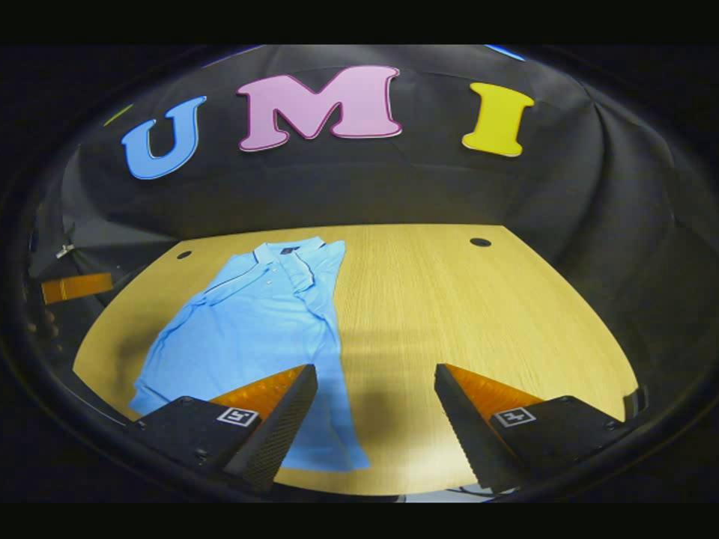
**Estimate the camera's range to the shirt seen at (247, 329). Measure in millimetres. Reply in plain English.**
The shirt seen at (247, 329) has a depth from the camera of 349 mm.

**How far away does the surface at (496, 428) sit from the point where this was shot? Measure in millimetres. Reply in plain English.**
The estimated depth of the surface at (496, 428) from the camera is 58 mm.

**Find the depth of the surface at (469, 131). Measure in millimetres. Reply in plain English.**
Looking through the camera, the surface at (469, 131) is about 460 mm away.

